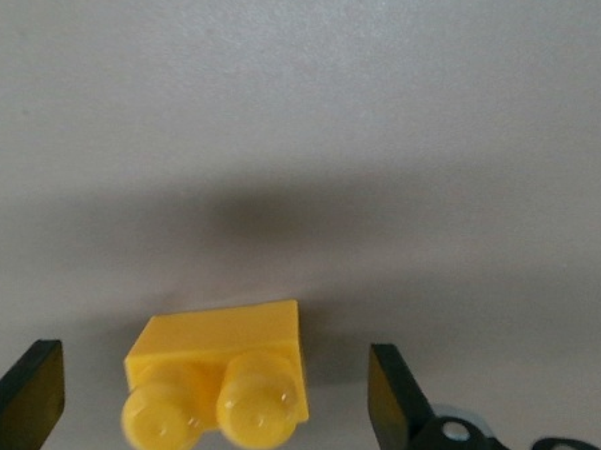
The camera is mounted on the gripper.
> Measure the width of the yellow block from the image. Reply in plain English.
Maybe 5.8 cm.
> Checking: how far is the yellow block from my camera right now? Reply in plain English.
Its depth is about 18.0 cm.
